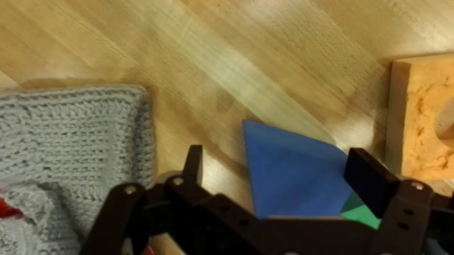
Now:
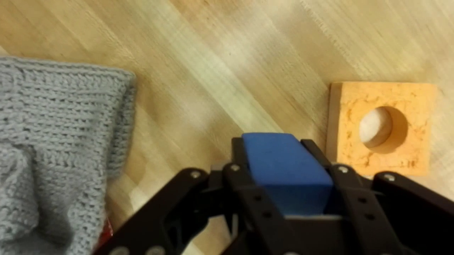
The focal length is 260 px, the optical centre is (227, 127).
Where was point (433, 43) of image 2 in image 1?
out of view
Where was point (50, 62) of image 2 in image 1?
[53, 93]
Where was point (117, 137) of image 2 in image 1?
[139, 160]
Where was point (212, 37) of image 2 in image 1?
[227, 28]
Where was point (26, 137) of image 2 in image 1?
[49, 175]
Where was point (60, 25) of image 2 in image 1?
[57, 43]
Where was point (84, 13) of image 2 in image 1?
[79, 24]
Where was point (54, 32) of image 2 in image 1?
[54, 51]
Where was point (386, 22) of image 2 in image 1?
out of view
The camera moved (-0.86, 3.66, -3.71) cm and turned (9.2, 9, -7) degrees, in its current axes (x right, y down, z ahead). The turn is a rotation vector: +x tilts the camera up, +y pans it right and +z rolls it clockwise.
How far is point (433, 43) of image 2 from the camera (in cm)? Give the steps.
In image 1: out of view, so can't triangulate
Estimated depth ~ 22.0 cm
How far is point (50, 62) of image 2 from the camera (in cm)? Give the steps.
In image 1: (53, 93)
Lens distortion: small
Corrected for the turn = (53, 93) rotated by (-9.2, -9, 7) degrees = (-6, 107)
Shift in x = -6 - 50 = -56 px
Pixels from centre = -6 - 227 = -233 px
Depth = (focal length * move right - pixels from centre * move ahead) / shift = (260 * (-0.86) - (-233) * (-3.71)) / (-56) = (-223.6 - 864.43) / (-56) = -1088.03 / (-56) = 19.4 cm
